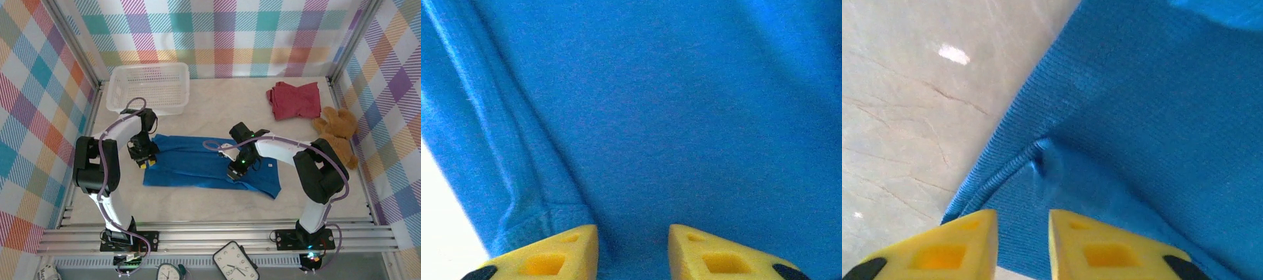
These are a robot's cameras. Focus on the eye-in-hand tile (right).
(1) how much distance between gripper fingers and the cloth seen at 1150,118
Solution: About 5.6 centimeters.
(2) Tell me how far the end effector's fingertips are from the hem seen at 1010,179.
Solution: About 3.2 centimeters.
